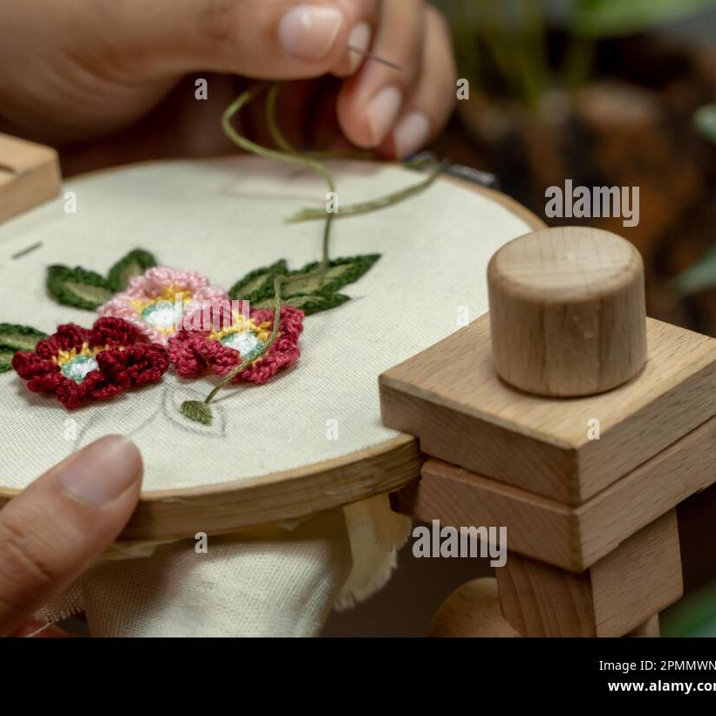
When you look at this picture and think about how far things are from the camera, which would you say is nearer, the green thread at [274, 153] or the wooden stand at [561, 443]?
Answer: the wooden stand
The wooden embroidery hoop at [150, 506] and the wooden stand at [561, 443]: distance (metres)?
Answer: 0.084 metres
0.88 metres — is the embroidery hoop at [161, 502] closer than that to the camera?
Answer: yes
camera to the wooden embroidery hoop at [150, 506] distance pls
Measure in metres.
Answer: 0.423 metres
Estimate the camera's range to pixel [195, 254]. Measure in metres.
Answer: 0.512 metres
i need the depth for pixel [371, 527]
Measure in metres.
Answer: 0.453 metres
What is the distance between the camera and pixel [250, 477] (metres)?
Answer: 0.422 metres
